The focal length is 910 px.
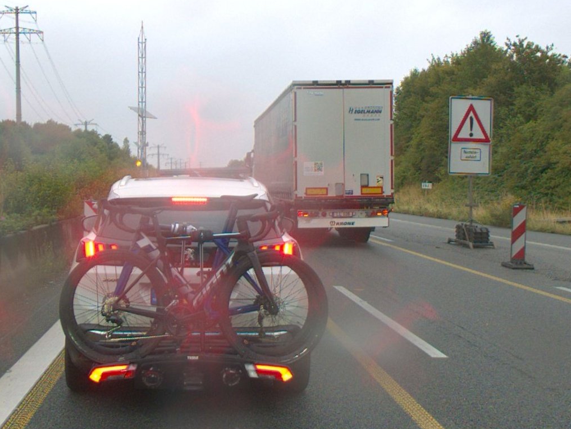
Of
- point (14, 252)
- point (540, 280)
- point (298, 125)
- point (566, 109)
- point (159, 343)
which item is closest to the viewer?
point (159, 343)

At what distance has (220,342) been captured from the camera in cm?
549

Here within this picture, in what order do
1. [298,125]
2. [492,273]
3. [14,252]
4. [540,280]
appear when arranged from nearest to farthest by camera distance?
[14,252], [540,280], [492,273], [298,125]

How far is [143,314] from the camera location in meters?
5.93

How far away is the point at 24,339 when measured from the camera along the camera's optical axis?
899cm

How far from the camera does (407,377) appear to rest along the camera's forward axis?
749 centimetres

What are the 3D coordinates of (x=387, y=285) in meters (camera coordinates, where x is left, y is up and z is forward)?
(-1.61, -1.07, 14.63)

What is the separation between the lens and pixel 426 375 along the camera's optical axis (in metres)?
7.59

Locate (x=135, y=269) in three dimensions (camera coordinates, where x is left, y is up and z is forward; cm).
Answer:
(95, -33, 570)

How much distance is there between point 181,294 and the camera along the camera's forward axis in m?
5.82

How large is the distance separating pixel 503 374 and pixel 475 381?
0.46 m

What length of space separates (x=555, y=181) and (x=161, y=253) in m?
39.3

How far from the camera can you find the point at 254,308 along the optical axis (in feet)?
19.0

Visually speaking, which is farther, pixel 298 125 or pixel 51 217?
pixel 298 125

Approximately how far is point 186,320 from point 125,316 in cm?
37

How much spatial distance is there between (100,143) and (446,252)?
29.7 ft

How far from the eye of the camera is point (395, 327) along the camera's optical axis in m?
10.3

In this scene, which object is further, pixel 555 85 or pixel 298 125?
pixel 555 85

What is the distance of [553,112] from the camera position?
48.1 meters

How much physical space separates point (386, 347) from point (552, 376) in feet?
5.64

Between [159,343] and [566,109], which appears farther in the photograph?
[566,109]

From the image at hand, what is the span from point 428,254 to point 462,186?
125ft

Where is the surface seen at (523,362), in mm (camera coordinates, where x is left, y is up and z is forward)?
(-2104, -1254, 8312)
